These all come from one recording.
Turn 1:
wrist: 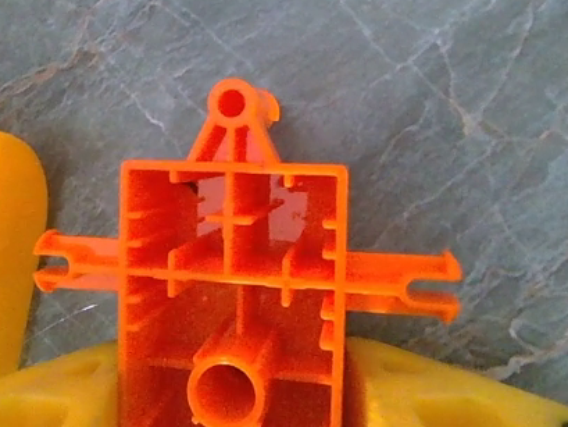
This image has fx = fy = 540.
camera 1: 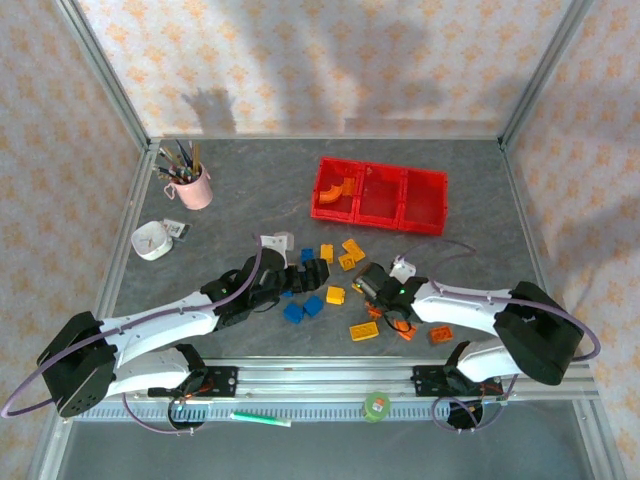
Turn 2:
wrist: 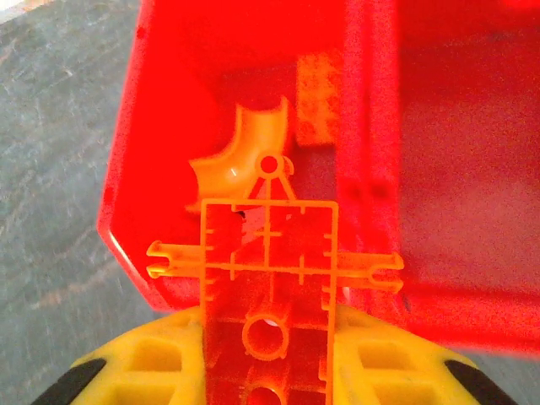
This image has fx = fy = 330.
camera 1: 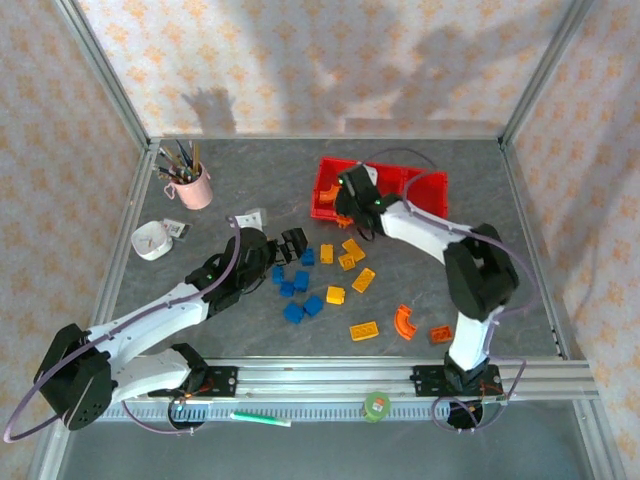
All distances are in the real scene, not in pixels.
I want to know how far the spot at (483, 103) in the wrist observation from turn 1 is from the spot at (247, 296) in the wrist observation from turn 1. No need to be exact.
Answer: Close to 2in.
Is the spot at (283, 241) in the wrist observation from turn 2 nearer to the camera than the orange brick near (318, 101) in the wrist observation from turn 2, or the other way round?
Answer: The spot at (283, 241) in the wrist observation from turn 2 is closer.
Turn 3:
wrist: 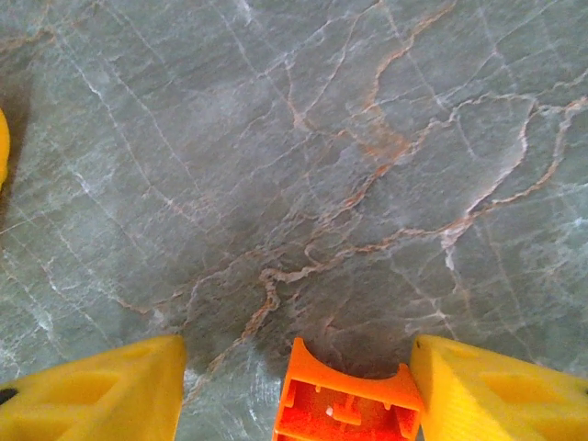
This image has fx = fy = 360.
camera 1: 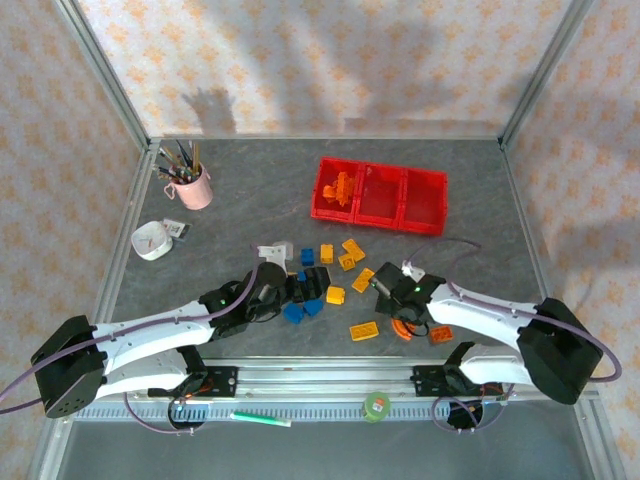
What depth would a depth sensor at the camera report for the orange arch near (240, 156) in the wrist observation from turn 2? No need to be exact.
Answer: Roughly 8in.
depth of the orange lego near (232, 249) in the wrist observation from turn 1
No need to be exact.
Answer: It's about 3in away.
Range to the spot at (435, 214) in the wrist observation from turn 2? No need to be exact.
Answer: Looks like 7in.
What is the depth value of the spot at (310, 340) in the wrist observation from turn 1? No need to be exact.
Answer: Depth: 3in.
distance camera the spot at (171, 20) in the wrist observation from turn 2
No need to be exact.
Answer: 7in from the camera.
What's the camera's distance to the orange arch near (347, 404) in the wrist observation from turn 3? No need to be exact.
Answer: Around 3in.
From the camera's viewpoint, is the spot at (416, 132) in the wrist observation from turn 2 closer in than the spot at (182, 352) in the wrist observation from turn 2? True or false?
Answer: false
